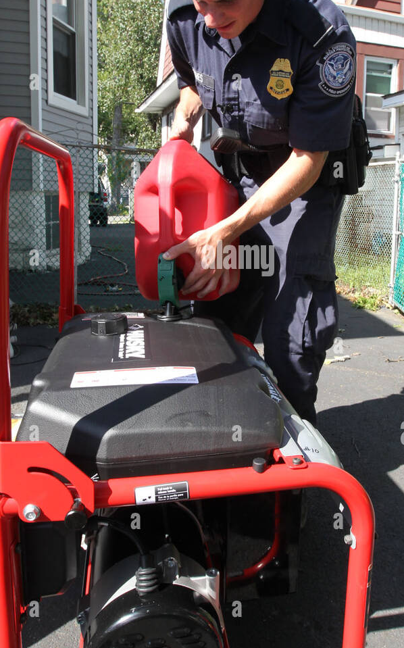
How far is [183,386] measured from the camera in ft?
4.04

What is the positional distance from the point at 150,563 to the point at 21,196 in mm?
6908

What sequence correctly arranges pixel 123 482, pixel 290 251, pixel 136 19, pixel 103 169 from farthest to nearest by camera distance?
pixel 136 19 → pixel 103 169 → pixel 290 251 → pixel 123 482

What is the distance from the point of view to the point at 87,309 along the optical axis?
565 centimetres

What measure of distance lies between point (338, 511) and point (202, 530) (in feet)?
3.66

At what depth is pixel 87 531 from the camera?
46.3 inches

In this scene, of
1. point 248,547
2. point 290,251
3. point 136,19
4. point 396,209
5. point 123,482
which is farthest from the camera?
point 136,19

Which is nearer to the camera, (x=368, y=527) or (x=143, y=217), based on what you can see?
(x=368, y=527)

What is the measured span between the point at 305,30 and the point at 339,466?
1.30 meters

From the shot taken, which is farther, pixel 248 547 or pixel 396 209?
pixel 396 209

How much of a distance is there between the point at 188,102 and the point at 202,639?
188 cm

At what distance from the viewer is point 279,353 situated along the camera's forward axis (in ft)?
6.24

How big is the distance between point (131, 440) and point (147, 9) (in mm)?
30628

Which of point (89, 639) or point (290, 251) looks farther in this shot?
point (290, 251)

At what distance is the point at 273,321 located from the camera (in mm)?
1908

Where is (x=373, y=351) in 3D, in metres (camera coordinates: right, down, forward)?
(1.41, 0.23, 4.56)

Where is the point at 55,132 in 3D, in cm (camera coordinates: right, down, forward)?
(-197, -259, 761)

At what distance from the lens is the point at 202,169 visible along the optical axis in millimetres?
1693

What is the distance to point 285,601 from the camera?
6.16 ft

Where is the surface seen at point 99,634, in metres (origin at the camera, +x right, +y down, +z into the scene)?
(-0.19, 0.59, 1.13)

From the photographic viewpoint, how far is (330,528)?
226 centimetres

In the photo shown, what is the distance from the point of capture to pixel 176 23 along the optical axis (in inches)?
78.6

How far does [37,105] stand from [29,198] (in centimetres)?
118
